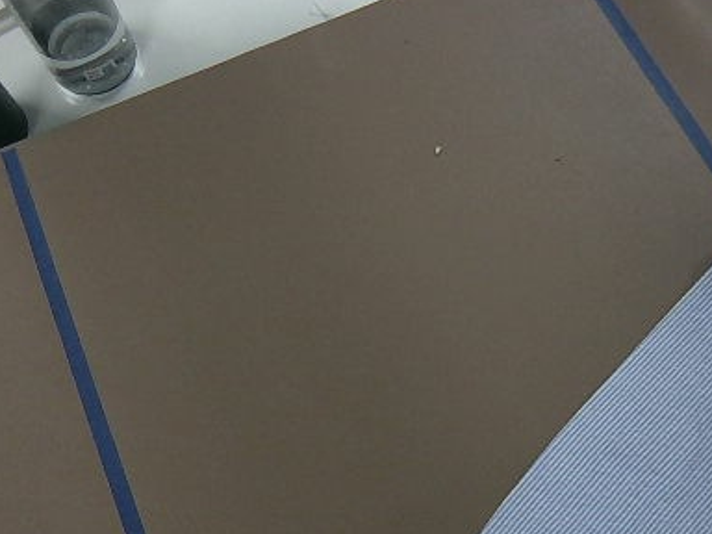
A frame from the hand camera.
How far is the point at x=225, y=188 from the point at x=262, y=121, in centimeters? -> 5 centimeters
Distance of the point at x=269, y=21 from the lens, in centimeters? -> 72 centimeters
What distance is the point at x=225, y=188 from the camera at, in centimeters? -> 55 centimeters
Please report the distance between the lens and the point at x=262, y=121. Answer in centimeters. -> 57 centimeters
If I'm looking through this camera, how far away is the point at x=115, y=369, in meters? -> 0.51 meters
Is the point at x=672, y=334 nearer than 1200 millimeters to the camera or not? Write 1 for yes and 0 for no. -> 1
